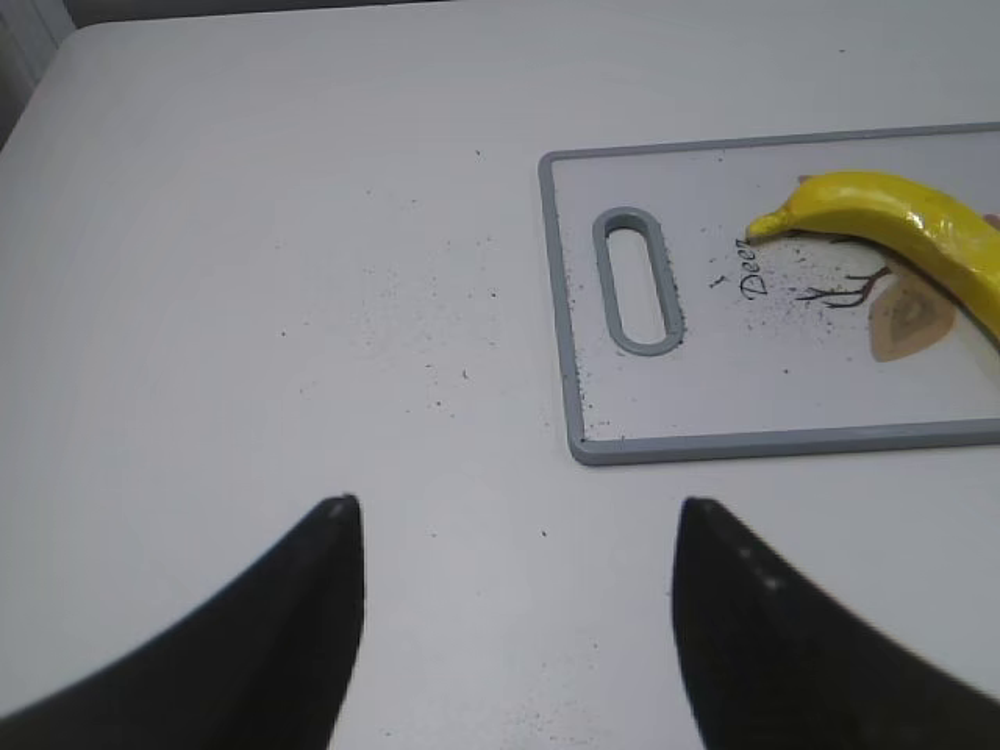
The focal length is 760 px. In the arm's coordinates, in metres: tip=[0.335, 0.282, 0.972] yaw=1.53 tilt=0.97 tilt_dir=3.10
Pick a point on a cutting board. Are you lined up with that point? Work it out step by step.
Cutting board: at (582, 392)
Spot straight below the gripper: below the image
Offset right in the image: about 0.036 m
Offset up in the image: about 0.168 m
Image right, in the arm's axes = (cos(yaw), sin(yaw)) = (cos(1.53), sin(1.53)) = (0.041, 0.999)
Image up, in the arm's axes = (-sin(yaw), cos(yaw)) = (-0.999, 0.041)
Move = offset right * image right + offset up * image up = 0.036 * (0.041, 0.999) + 0.168 * (-0.999, 0.041) = (-0.166, 0.043) m
Target = tip + move = (0.335, 0.282) + (-0.166, 0.043) = (0.169, 0.325) m
Distance to move = sqrt((-0.166)^2 + 0.043^2) = 0.171 m
Lined up (within 0.02 m)? 0.171 >= 0.02, so no
